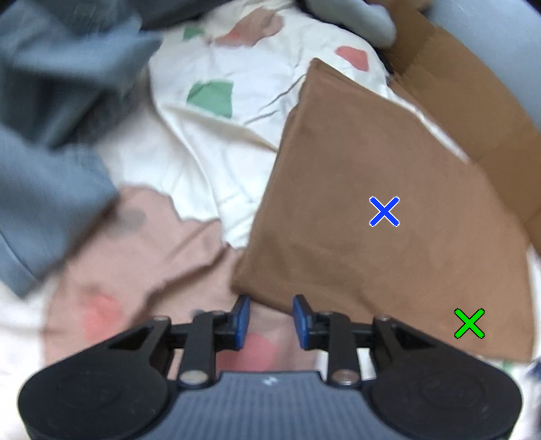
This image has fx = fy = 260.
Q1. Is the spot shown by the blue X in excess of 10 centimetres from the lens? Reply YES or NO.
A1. YES

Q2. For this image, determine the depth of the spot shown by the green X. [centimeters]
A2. 21.1 centimetres

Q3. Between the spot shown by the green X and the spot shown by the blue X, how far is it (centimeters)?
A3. 16.8 centimetres

